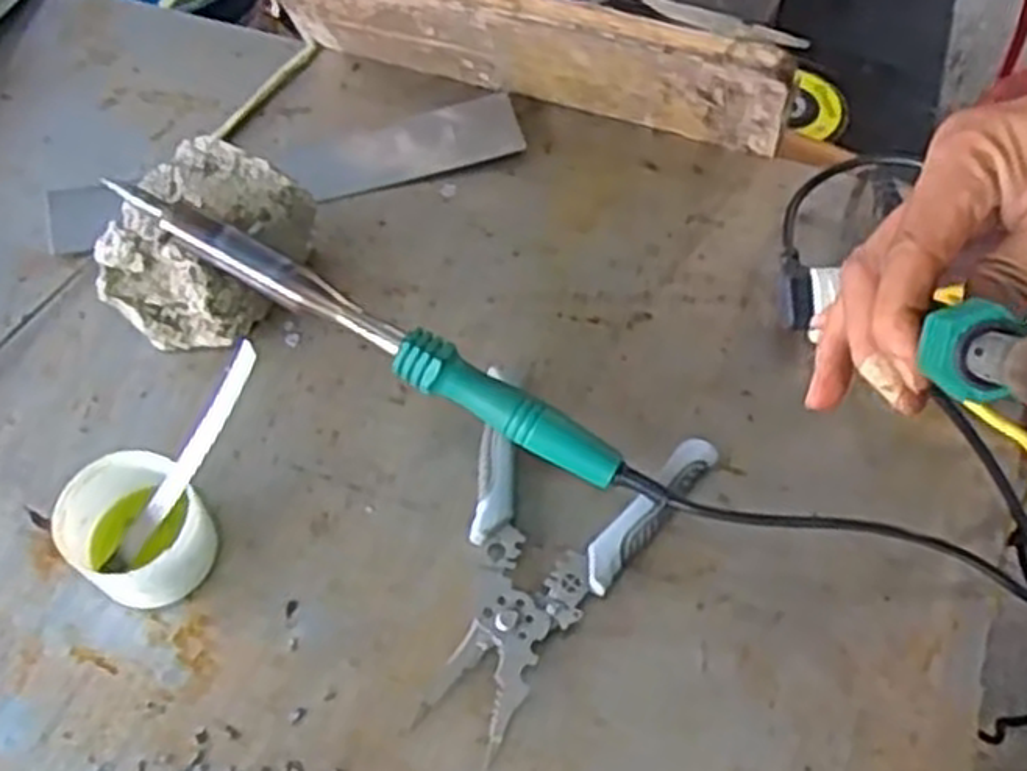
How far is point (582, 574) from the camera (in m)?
0.527
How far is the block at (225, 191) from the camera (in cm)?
60.8
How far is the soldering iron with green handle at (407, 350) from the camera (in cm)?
55.9
